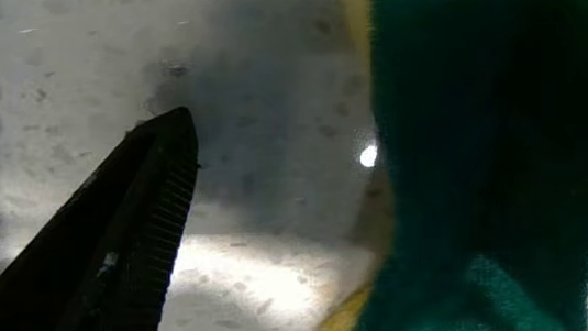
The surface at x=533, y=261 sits 11.9cm from the camera.
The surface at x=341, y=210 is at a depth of 12.8cm.
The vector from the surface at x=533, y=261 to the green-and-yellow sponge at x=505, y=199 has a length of 1.3cm.
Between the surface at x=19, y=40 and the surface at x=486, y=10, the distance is 6.8cm.
